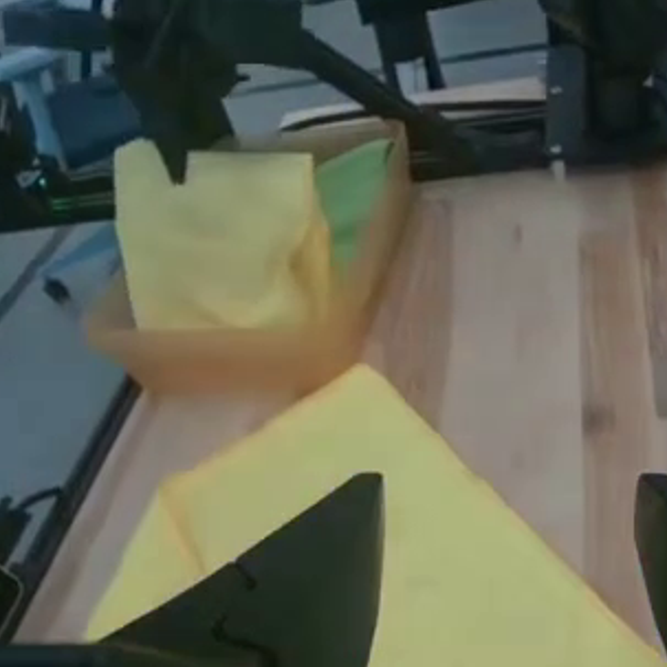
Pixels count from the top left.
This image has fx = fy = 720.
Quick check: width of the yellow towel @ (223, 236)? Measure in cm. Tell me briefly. 13.9 centimetres
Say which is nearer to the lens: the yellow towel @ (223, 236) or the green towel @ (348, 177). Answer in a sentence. It's the yellow towel.
